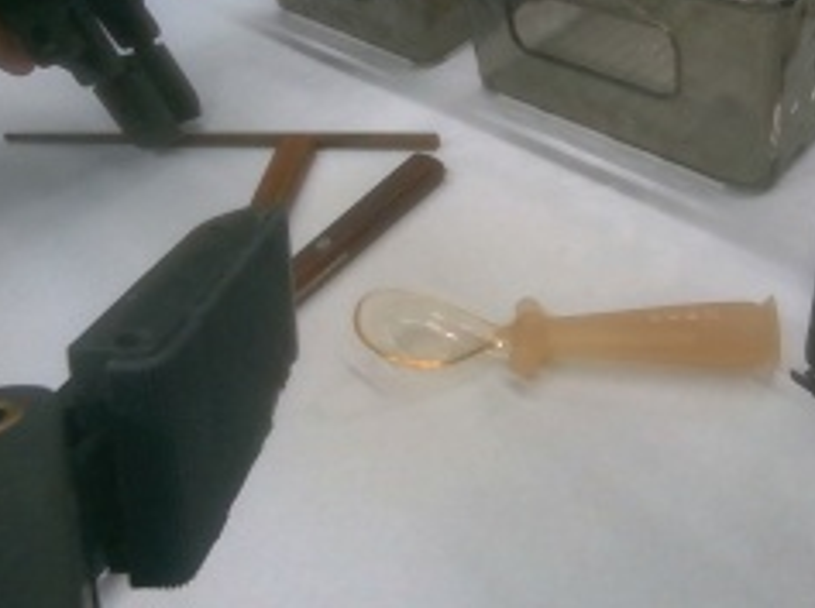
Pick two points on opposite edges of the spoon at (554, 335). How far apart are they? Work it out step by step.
Physical span: about 13.6 cm
Endpoints: (358, 330), (778, 341)
Span in pixels = sqrt((778 - 358)^2 + (341 - 330)^2) = 420 px
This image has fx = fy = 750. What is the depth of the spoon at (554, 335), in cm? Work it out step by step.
Depth = focal length * physical span / span in pixels = 750 * 13.6 / 420 = 24.3 cm
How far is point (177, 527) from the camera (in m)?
0.067
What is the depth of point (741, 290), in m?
0.245
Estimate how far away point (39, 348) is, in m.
0.280
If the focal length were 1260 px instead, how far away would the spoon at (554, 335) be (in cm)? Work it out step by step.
Depth = focal length * physical span / span in pixels = 1260 * 13.6 / 420 = 40.8 cm
